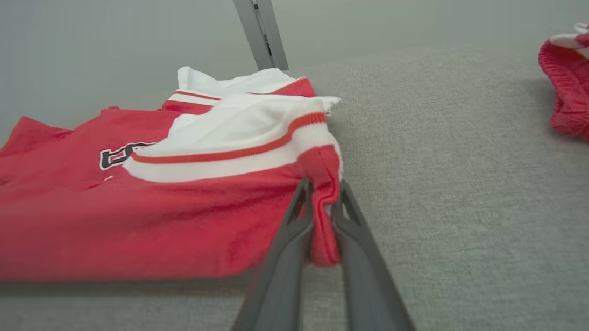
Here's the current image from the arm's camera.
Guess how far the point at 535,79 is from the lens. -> Roughly 0.207 meters.
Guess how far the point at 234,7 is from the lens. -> Roughly 0.565 meters.
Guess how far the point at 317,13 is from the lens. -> Roughly 0.557 meters.
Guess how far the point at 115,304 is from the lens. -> Roughly 0.158 meters.
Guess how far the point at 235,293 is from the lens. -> Roughly 0.142 meters.
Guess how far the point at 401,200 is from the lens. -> Roughly 0.154 meters.
